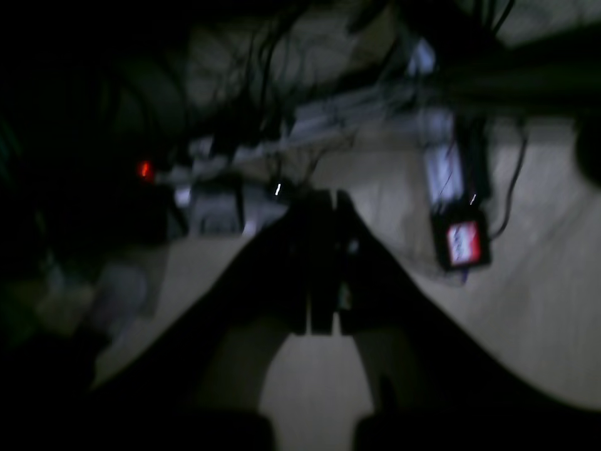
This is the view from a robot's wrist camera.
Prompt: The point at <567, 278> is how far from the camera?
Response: It's roughly 451 mm from the lens.

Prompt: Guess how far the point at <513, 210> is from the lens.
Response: The camera is 430 mm from the point at <513, 210>.

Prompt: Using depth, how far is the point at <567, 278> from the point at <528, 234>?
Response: Approximately 92 mm.

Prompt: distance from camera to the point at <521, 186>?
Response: Depth: 421 mm.

